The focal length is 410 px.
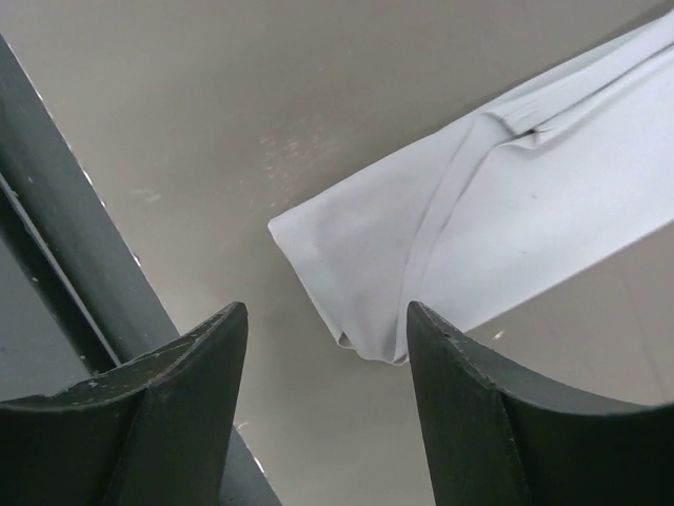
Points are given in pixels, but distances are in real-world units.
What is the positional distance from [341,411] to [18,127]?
180mm

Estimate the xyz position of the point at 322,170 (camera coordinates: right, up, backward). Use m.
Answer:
(-0.006, 0.035, -0.166)

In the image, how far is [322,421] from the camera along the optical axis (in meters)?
0.183

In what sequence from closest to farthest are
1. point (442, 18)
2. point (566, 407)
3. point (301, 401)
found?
point (566, 407), point (442, 18), point (301, 401)

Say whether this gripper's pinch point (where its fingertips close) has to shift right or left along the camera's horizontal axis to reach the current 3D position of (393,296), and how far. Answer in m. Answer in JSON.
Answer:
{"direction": "right", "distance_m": 0.027}

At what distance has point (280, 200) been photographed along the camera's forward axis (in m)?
0.167

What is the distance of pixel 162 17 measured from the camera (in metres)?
0.154

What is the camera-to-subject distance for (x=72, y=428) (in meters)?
0.048

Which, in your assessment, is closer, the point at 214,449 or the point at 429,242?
the point at 214,449

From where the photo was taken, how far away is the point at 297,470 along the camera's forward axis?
0.187 m

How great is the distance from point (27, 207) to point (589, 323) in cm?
25.1

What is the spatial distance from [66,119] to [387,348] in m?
0.158

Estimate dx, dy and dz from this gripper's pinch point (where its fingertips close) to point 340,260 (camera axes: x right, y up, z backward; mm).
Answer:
(5, 18, -22)

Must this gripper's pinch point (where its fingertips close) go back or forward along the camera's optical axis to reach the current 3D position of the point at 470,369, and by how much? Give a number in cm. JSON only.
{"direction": "back", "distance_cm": 6.2}

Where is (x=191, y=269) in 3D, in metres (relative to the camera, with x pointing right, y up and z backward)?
(-0.060, -0.005, -0.169)

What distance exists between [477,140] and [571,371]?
0.113 meters

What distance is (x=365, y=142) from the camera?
165 millimetres

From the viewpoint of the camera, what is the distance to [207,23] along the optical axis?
0.508ft

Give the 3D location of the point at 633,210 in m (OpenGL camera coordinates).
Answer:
(0.127, 0.020, -0.175)

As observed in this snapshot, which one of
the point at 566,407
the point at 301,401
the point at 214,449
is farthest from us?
the point at 301,401

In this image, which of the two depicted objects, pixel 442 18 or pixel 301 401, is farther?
pixel 301 401

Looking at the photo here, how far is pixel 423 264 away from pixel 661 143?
0.365 ft

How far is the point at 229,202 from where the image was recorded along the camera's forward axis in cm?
16.6

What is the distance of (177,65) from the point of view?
15.7cm

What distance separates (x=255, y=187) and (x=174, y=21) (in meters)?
0.068

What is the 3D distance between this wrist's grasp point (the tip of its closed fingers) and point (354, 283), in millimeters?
27

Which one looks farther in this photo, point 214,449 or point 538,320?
point 538,320
